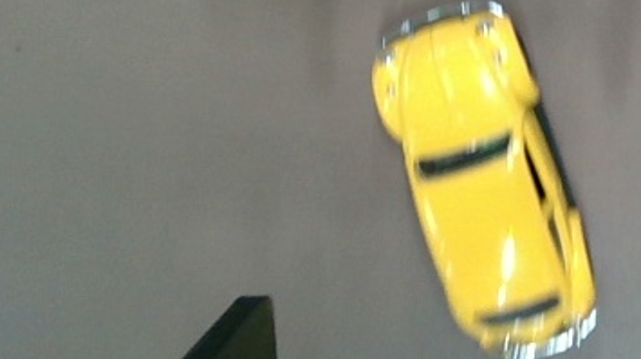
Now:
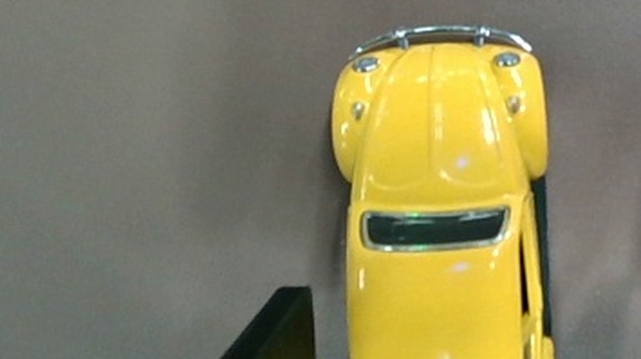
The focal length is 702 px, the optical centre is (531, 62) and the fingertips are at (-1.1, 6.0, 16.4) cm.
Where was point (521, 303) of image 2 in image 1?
[537, 191]
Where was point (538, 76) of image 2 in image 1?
[511, 30]
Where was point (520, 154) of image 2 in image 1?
[511, 90]
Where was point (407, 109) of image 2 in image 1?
[424, 82]
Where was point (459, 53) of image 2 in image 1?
[450, 29]
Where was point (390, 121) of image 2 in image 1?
[415, 94]
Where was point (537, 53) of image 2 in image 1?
[506, 7]
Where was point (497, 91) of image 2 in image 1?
[484, 51]
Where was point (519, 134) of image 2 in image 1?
[507, 76]
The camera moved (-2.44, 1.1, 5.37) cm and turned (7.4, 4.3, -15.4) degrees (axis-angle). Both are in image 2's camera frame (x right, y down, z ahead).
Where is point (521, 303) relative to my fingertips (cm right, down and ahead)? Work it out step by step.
Same point in image 1: (537, 191)
Lens distortion: small
Corrected for the turn = (537, 191) rotated by (-7.4, -4.3, 15.4) degrees = (436, 277)
Disparity in x = 436 - 521 = -85 px
Pixels from centre = 436 - 531 = -95 px
Depth = (focal length · move right - pixels from centre · move ahead) / disparity = (702 · (-2.44) - (-95) · 5.37) / (-85) = (-1712.88 - (-510.15)) / (-85) = -1202.73 / (-85) = 14.1 cm
Right of the camera = (x - centre x) · depth / focal length = (521 - 531) · 14.1 / 702 = -0.2 cm
Down from the camera = (y - centre y) · depth / focal length = (303 - 62) · 14.1 / 702 = 4.8 cm
From the fingertips = (right, down, depth) - fingertips = (-0.2, 4.8, 14.1) - (-1.1, 6.0, 16.4) = (0.9, -1.2, -2.3) cm
Between the fingers? maybe
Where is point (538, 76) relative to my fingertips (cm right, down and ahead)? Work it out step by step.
Same point in image 1: (511, 30)
Lens distortion: small
Corrected for the turn = (511, 30) rotated by (-7.4, -4.3, 15.4) degrees = (456, 109)
Disparity in x = 456 - 538 = -82 px
Pixels from centre = 456 - 531 = -75 px
Depth = (focal length · move right - pixels from centre · move ahead) / disparity = (702 · (-2.44) - (-75) · 5.37) / (-82) = (-1712.88 - (-402.75)) / (-82) = -1310.13 / (-82) = 16.0 cm
Right of the camera = (x - centre x) · depth / focal length = (538 - 531) · 16.0 / 702 = 0.2 cm
Down from the camera = (y - centre y) · depth / focal length = (76 - 62) · 16.0 / 702 = 0.3 cm
From the fingertips = (right, down, depth) - fingertips = (0.2, 0.3, 16.0) - (-1.1, 6.0, 16.4) = (1.3, -5.7, -0.4) cm
Between the fingers? no
